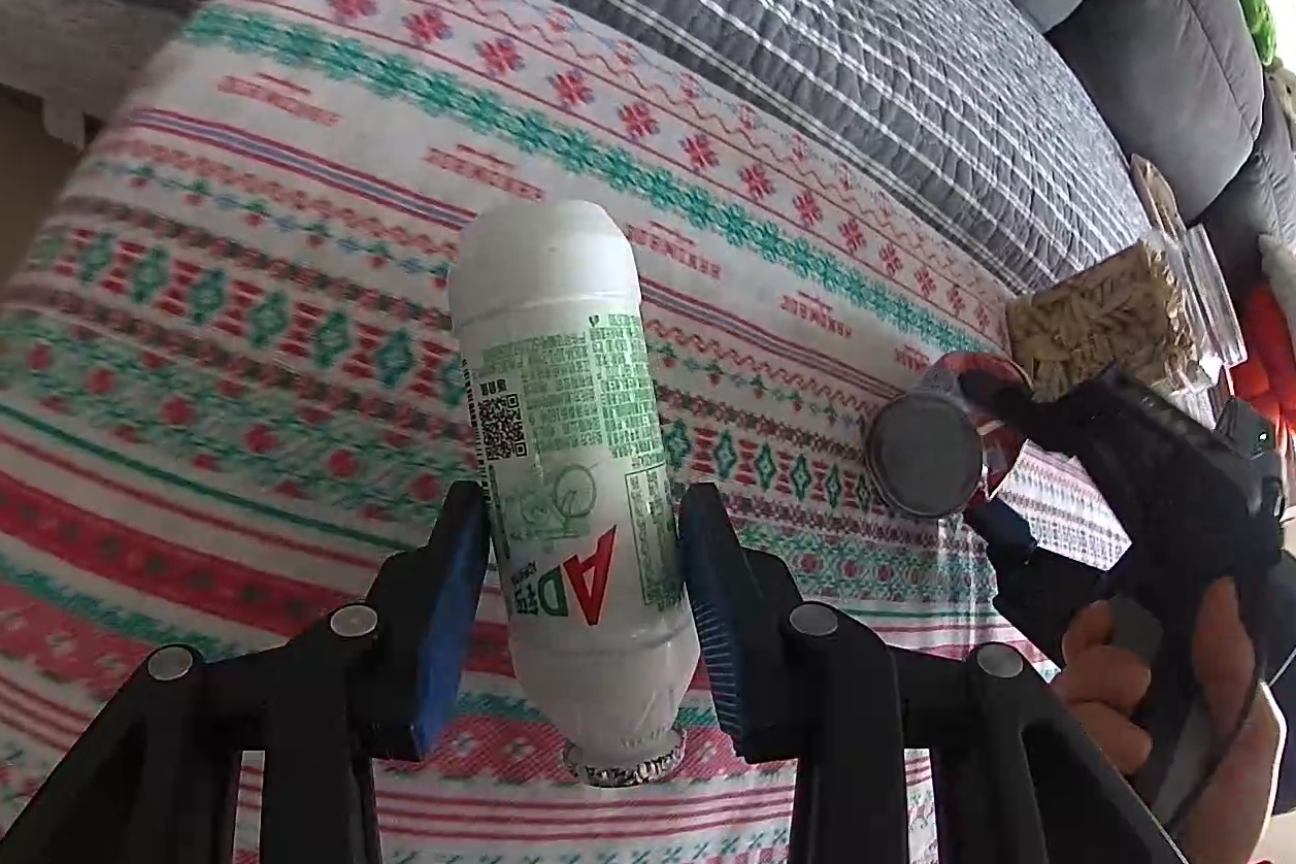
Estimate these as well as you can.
Does a 8 centimeters opening suffice to grasp the white bottle at (541, 288) across its width? (Y/N) Answer: Y.
What's the distance to the patterned cloth at (214, 413) from the camera position? Answer in cm. Tell me briefly. Answer: About 13.8 centimeters from the camera.
What is the depth value of the white bottle at (541, 288)? Answer in cm. Tell me briefly. Answer: It's 10.9 centimeters away.
